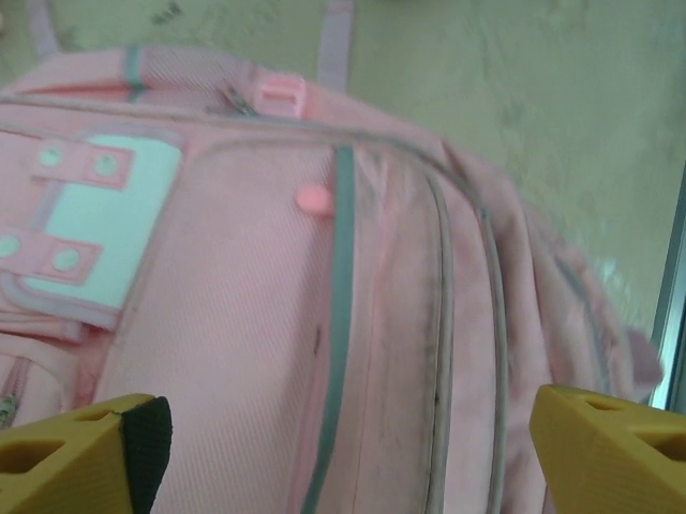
What is the depth value of the point at (272, 152)? Report lengths in meters. Tell me briefly.
Answer: Roughly 0.227 metres from the viewpoint.
What's the range from the camera to the point at (432, 29)? Report lengths in meters. Tell me briefly.
Answer: That's 0.349 metres.
Estimate, in the real 3D scene, the distance from the point at (568, 470) to the point at (105, 433). Report lengths in meters. Tell me briefly.
Answer: Close to 0.085 metres.
How far into the scene is the point at (85, 315), counting from the camera? Report lengths in meters. Tell me briefly.
Answer: Roughly 0.199 metres.
Estimate the camera's range to the point at (105, 433). Report lengths in meters. Tell me briefly.
Answer: Close to 0.073 metres.
how far away is the point at (298, 480) from the camera in this shot
Report lengths in meters. Tell me briefly.
Answer: Its depth is about 0.167 metres.
Is the point at (338, 271) or is the point at (568, 470) the farther one from the camera? Tell me briefly.
Answer: Probably the point at (338, 271).
